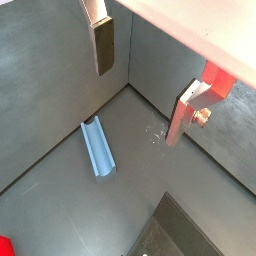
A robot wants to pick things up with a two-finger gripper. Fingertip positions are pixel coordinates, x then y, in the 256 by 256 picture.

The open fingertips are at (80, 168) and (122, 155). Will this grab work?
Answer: Yes

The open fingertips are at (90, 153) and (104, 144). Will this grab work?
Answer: No

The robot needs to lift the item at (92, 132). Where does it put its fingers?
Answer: [[83, 155], [111, 142]]

